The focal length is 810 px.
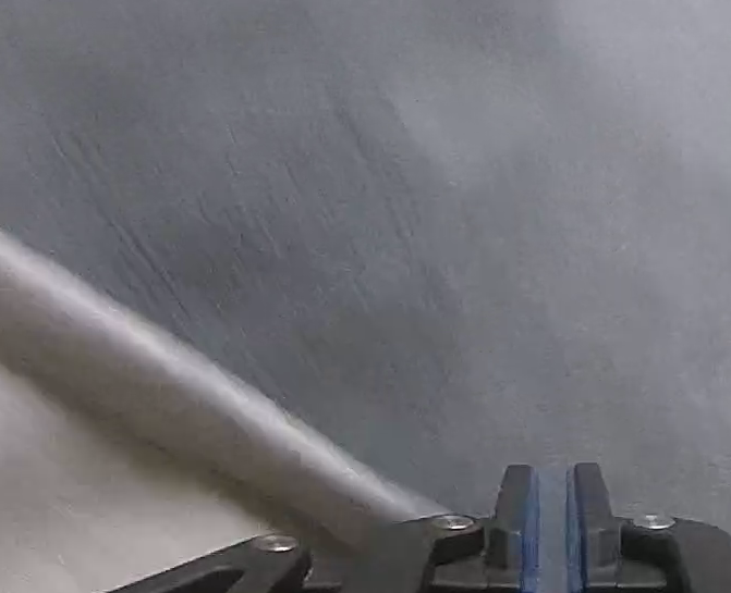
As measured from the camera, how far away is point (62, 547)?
5.77 inches

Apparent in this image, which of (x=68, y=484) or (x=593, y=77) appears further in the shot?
(x=593, y=77)

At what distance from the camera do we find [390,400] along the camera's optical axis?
17.5 centimetres

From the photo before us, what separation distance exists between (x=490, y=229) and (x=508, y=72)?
0.05 m

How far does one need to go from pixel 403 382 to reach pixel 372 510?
0.100 ft

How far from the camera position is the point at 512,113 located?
8.62 inches

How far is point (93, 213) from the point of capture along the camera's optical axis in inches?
6.98

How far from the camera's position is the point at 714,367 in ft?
0.65

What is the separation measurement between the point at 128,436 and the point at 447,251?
0.09m

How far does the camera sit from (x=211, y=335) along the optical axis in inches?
6.79

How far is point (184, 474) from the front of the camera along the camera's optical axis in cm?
15.9

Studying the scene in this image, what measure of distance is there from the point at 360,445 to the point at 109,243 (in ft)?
0.23

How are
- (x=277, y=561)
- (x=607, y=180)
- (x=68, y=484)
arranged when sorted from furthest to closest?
1. (x=607, y=180)
2. (x=68, y=484)
3. (x=277, y=561)

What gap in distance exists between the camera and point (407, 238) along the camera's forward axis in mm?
194

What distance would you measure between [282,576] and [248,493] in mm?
73

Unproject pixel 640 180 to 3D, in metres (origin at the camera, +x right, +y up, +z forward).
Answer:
(0.077, 0.034, 0.220)

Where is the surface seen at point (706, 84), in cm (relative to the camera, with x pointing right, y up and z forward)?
(11.1, 7.2, 24.6)

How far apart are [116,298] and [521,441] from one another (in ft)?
0.31

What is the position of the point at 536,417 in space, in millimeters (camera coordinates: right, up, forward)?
(39, -28, 181)

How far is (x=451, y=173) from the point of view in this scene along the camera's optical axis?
205mm

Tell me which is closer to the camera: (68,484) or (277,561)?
(277,561)

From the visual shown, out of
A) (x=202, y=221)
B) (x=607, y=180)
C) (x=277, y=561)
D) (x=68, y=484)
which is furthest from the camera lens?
(x=607, y=180)
